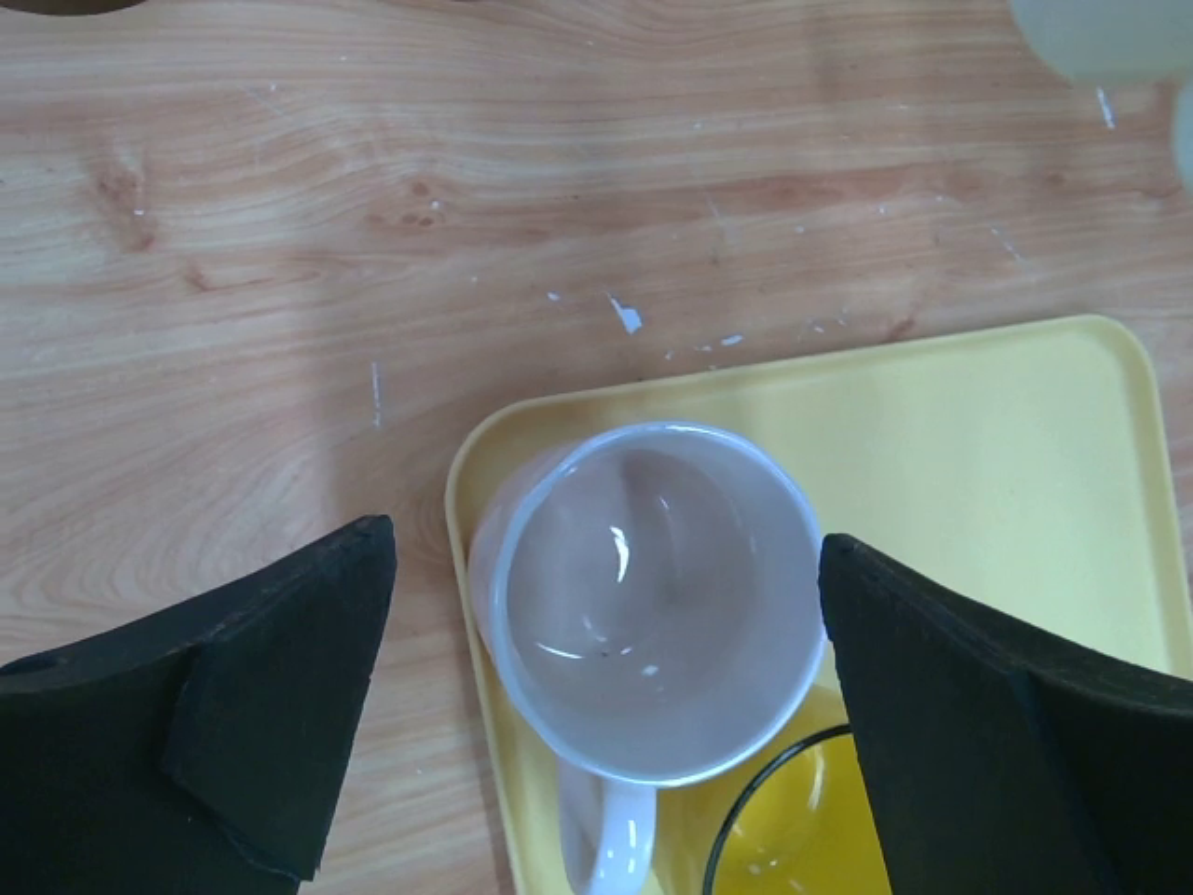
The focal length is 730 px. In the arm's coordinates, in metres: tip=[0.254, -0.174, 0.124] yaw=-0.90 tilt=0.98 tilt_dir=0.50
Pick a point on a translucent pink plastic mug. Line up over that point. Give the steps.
Translucent pink plastic mug: at (644, 558)
Going straight down, the gripper lands at: (532, 532)
Offset right in the image ≈ 0.039 m
Offset up in the image ≈ -0.008 m
Image right, in the arm's axes = (cos(yaw), sin(yaw)) = (cos(-0.90), sin(-0.90)) = (0.622, -0.783)
Image up, in the arm's axes = (-sin(yaw), cos(yaw)) = (0.783, 0.622)
Move = offset right · image right + offset up · image up = 0.039 · (0.622, -0.783) + (-0.008) · (0.783, 0.622) = (0.018, -0.036) m
Goal = tip + move = (0.254, -0.174) + (0.018, -0.036) = (0.272, -0.210) m
Distance to move = √(0.018² + (-0.036)²) = 0.040 m
Lined up before moving (within 0.02 m)? 0.040 ≥ 0.02, so no
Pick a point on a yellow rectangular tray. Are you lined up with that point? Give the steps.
Yellow rectangular tray: at (996, 457)
Going straight down, the gripper lands at: (532, 532)
Offset right in the image ≈ 0.197 m
Offset up in the image ≈ 0.034 m
Image right, in the arm's axes = (cos(yaw), sin(yaw)) = (cos(-0.90), sin(-0.90)) = (0.622, -0.783)
Image up, in the arm's axes = (-sin(yaw), cos(yaw)) = (0.783, 0.622)
Move = offset right · image right + offset up · image up = 0.197 · (0.622, -0.783) + 0.034 · (0.783, 0.622) = (0.149, -0.133) m
Goal = tip + move = (0.254, -0.174) + (0.149, -0.133) = (0.403, -0.307) m
Distance to move = √(0.149² + (-0.133)²) = 0.200 m
Lined up (within 0.02 m)? 0.200 ≥ 0.02, so no
